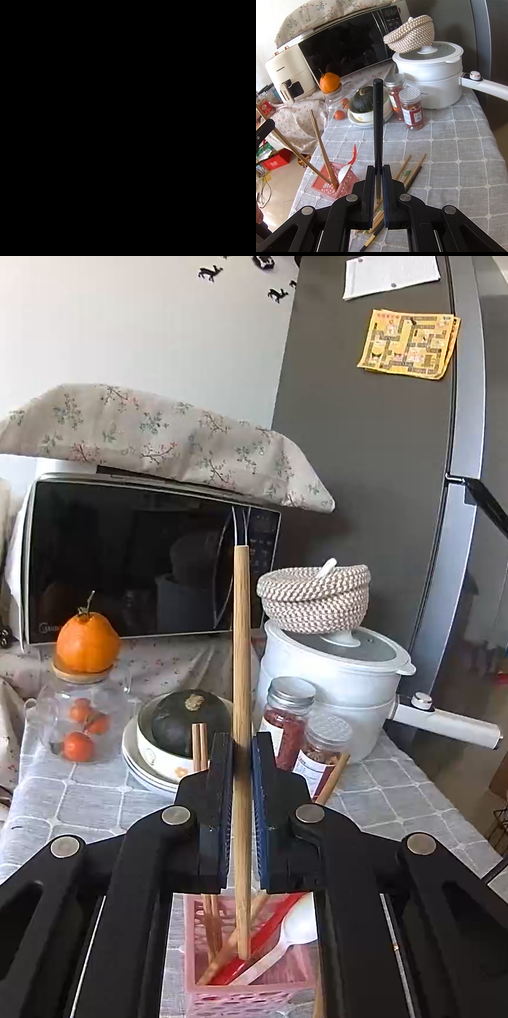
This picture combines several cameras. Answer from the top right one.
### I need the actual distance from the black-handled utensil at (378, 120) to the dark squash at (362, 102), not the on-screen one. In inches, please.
It's about 14.3 in.

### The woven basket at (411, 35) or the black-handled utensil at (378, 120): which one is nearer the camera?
Pretty sure it's the black-handled utensil.

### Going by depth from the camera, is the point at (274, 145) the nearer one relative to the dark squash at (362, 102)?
Nope

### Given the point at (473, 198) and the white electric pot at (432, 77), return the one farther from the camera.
Looks like the white electric pot at (432, 77).

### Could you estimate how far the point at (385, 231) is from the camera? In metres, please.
Approximately 0.240 m.

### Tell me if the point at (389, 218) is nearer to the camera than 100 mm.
Yep

